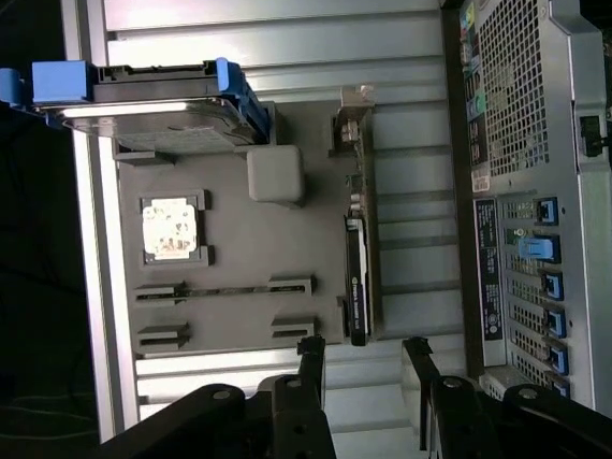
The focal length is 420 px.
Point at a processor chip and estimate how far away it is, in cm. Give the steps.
Position in the image: (170, 226)
Edge pixels: (168, 199), (171, 259)
Size in the image = √((171 − 168)² + (259 − 199)²) = 60 px
True size ≈ 4.9 cm
Depth = focal length × true size / size in the image = 420 × 4.9 / 60 = 34.3 cm
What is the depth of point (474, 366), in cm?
35.9
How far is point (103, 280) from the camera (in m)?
0.368
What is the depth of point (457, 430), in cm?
8.4
